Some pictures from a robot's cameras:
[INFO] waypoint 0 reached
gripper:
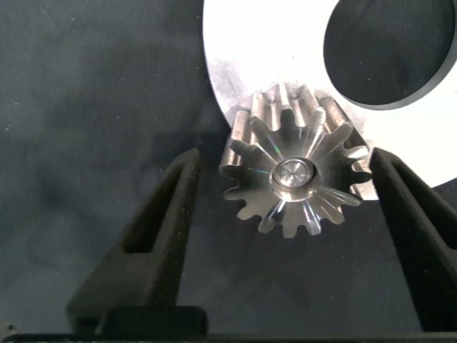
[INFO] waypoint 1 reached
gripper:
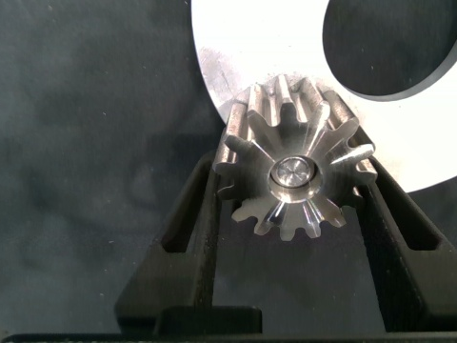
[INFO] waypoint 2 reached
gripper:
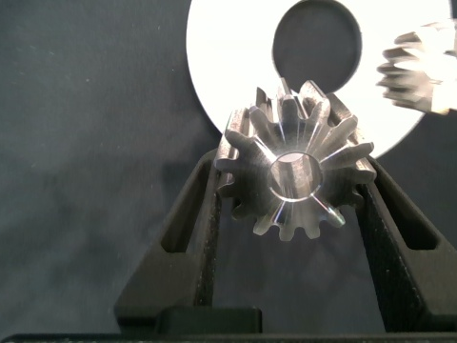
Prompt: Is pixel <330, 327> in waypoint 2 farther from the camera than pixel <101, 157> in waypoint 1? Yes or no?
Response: yes

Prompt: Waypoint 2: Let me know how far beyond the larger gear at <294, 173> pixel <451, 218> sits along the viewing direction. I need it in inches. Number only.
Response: 3.5

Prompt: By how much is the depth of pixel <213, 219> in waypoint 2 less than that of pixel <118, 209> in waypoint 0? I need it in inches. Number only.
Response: 3.1

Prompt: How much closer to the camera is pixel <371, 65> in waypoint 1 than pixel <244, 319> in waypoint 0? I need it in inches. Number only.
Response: 3.4

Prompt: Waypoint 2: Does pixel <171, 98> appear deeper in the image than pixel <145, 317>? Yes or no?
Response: yes

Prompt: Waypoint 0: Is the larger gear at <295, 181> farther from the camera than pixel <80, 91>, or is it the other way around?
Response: pixel <80, 91>

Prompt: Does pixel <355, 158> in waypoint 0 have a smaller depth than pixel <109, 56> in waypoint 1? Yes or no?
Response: yes

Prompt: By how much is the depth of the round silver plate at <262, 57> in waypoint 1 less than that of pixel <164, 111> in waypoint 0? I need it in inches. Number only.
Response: 1.3

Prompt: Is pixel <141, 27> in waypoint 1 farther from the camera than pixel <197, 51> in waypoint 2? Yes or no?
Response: no

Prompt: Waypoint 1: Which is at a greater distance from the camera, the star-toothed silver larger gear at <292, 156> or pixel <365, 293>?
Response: pixel <365, 293>

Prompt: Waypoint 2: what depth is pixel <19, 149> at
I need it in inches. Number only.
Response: 7.7

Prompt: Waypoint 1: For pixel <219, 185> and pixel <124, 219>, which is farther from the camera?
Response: pixel <124, 219>

